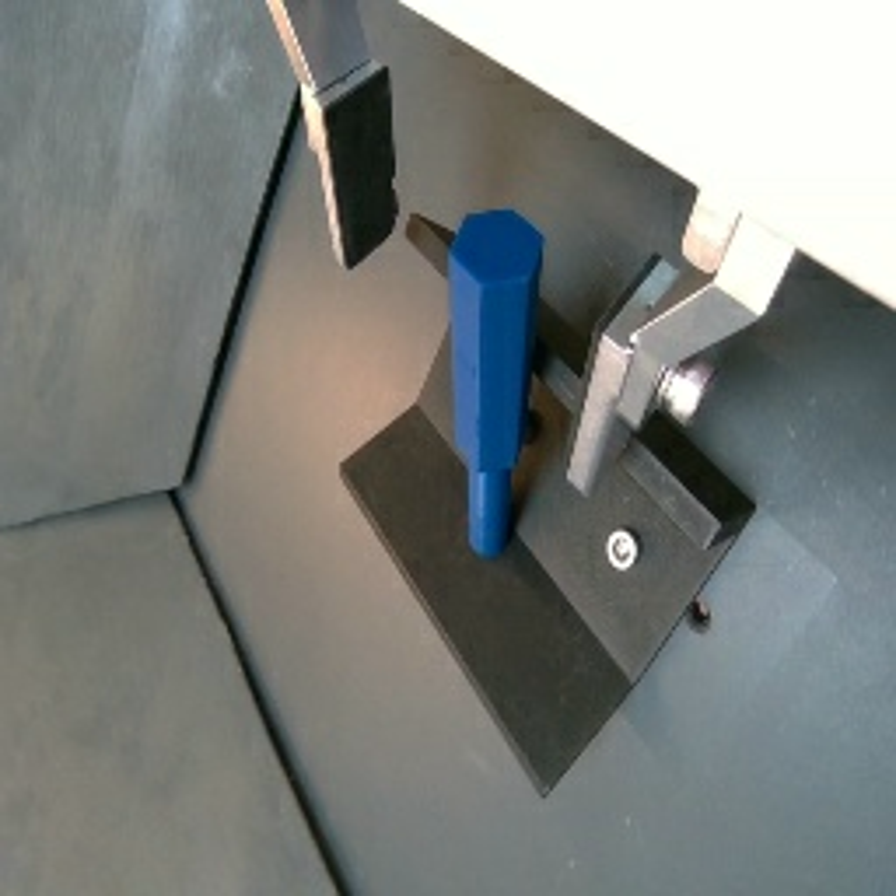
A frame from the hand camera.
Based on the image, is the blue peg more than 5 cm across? no
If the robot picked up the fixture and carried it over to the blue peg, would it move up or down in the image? up
